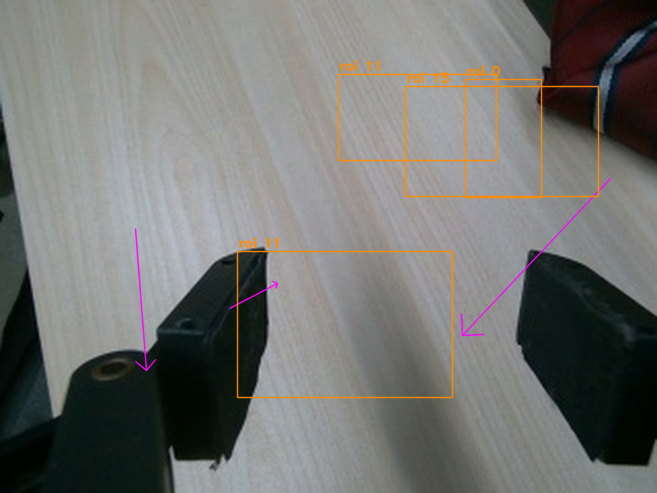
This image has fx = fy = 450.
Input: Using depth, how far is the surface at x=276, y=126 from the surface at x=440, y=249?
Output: Roughly 8.3 centimetres.
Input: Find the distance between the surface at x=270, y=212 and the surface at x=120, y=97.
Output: Straight line: 9.0 centimetres.
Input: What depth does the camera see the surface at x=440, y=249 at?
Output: 16.0 centimetres, roughly.
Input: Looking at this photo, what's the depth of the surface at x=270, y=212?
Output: 17.3 centimetres from the camera.
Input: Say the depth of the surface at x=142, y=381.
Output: About 6.4 centimetres from the camera.
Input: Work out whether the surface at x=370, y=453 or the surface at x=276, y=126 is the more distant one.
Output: My answer is the surface at x=276, y=126.
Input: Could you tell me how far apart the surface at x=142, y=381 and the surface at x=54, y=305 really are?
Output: Just about 13.6 centimetres.
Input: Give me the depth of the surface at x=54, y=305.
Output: 17.5 centimetres from the camera.
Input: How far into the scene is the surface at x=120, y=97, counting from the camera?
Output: I'd estimate 19.9 centimetres.
